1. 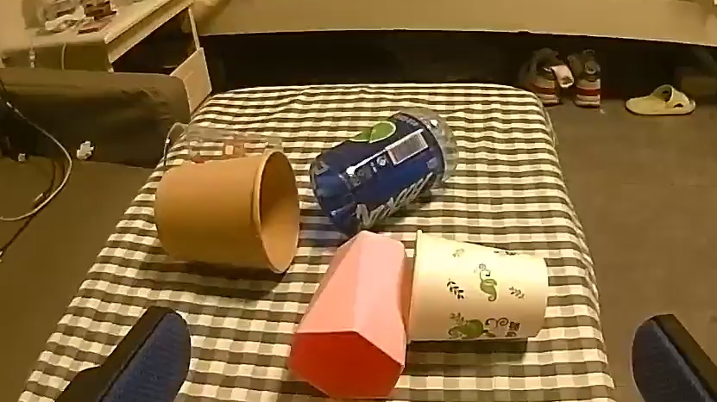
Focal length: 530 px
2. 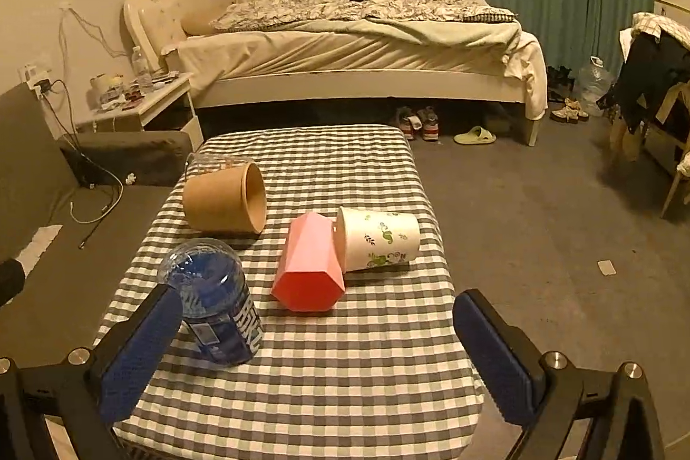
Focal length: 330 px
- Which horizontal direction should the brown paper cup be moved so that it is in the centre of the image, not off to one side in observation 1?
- right
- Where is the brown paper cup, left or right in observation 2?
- left
